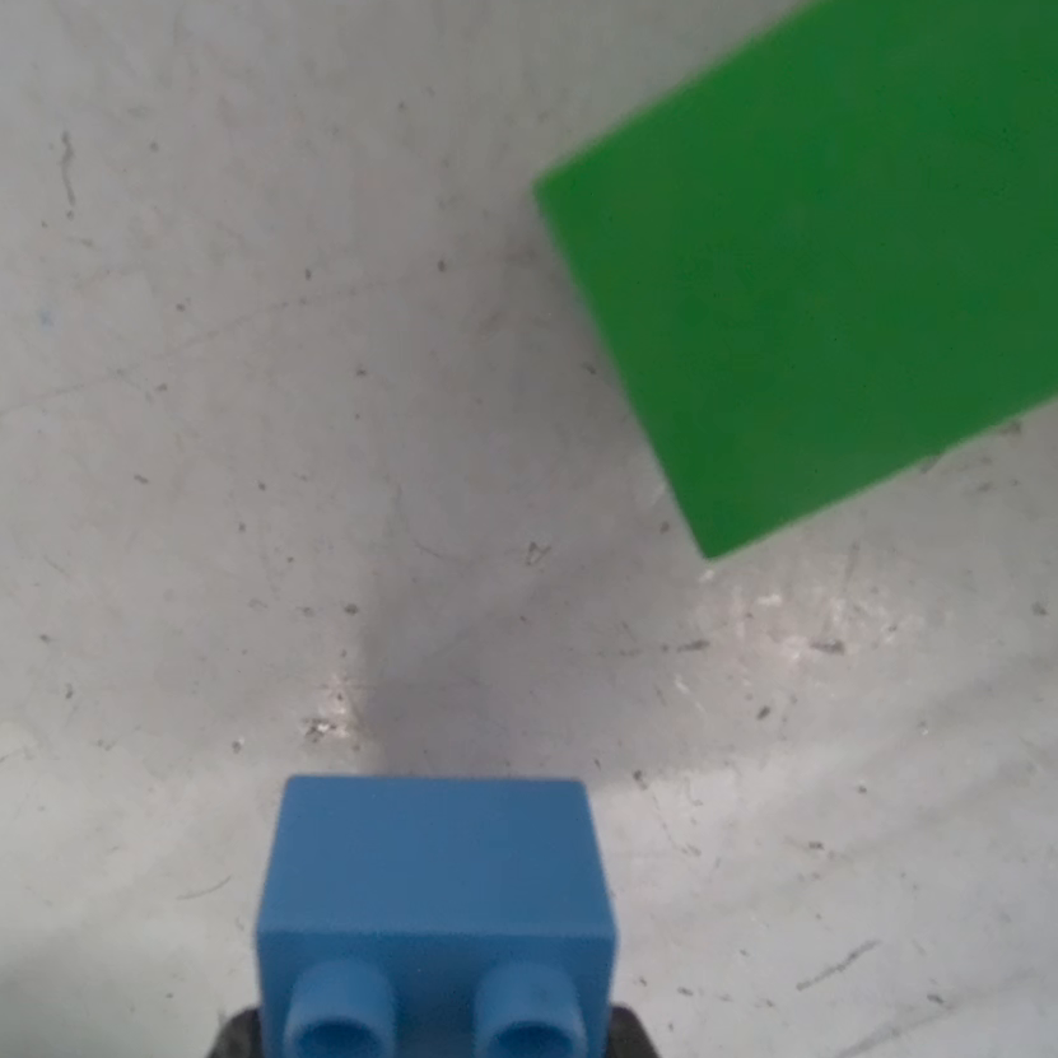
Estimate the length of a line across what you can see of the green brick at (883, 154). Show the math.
Real span ≈ 3.1 cm
Endpoints: (811, 3), (1010, 416)
Span in pixels = √((1010 - 811)² + (416 - 3)²) = 458 px
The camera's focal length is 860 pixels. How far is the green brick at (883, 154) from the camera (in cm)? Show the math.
Distance from the camera = focal length · real span / span in pixels = 860 · 3.1 / 458 = 5.8 cm
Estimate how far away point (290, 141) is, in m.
0.092
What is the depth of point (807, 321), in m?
0.064
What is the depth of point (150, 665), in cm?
11.8
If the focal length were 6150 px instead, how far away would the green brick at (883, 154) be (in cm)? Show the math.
Distance from the camera = focal length · real span / span in pixels = 6150 · 3.1 / 458 = 41.6 cm
